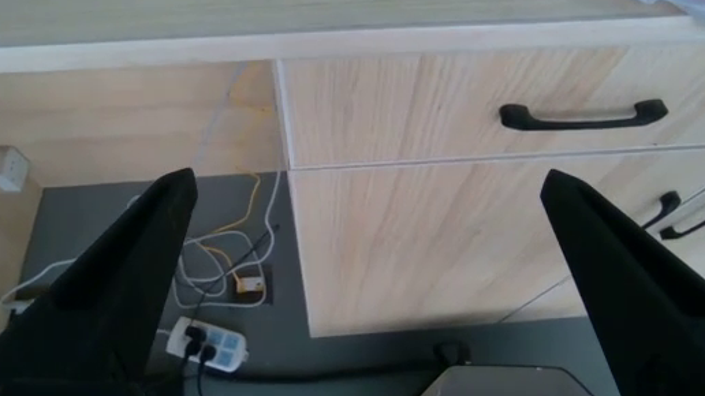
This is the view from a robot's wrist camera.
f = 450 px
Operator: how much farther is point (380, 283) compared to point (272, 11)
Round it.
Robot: 17 in.
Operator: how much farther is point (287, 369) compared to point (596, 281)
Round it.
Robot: 35 in.
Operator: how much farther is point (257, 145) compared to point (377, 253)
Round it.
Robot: 20 in.
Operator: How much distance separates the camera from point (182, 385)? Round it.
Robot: 37 in.
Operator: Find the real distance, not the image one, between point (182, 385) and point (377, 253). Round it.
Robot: 25 in.
